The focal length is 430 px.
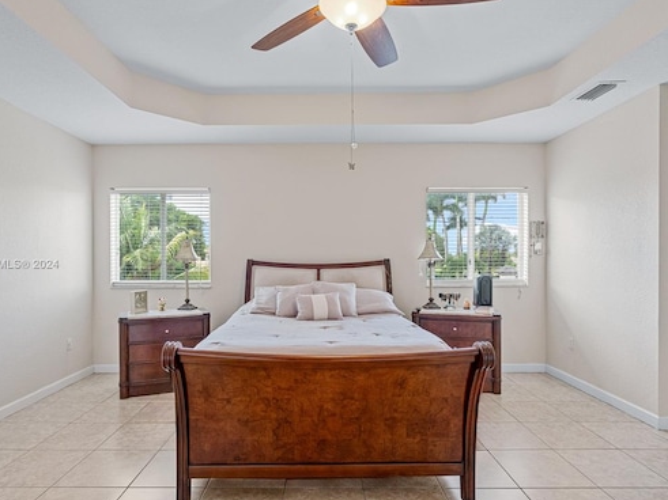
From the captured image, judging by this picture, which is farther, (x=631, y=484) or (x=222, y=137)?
(x=222, y=137)

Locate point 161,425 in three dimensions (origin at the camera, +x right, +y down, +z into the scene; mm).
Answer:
(-1422, 1448, 3448)

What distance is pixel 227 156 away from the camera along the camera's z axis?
5.15 meters

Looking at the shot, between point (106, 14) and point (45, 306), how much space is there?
2832 millimetres

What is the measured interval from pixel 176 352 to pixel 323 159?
341 centimetres

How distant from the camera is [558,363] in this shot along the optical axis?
495 centimetres

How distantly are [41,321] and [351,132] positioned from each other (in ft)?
12.1

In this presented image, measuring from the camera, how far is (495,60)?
3806 mm

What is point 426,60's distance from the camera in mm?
3778

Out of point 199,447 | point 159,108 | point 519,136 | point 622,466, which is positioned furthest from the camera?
point 519,136

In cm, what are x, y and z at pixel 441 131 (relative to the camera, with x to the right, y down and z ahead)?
(115, -127, 472)

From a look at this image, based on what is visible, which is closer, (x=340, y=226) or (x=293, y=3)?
(x=293, y=3)

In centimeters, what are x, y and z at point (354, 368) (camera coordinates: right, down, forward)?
(11, 65, 233)

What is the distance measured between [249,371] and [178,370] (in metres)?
0.38

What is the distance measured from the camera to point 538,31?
3.34 m

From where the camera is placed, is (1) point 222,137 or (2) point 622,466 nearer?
(2) point 622,466

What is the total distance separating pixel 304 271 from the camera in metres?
4.95

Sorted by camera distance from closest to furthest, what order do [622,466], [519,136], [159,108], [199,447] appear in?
[199,447]
[622,466]
[159,108]
[519,136]

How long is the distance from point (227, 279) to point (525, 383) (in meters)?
3.56

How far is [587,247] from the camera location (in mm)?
4508

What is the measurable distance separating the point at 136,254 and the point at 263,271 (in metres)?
1.60

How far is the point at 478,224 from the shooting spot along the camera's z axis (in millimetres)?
5311

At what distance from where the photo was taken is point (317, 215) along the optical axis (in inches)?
203
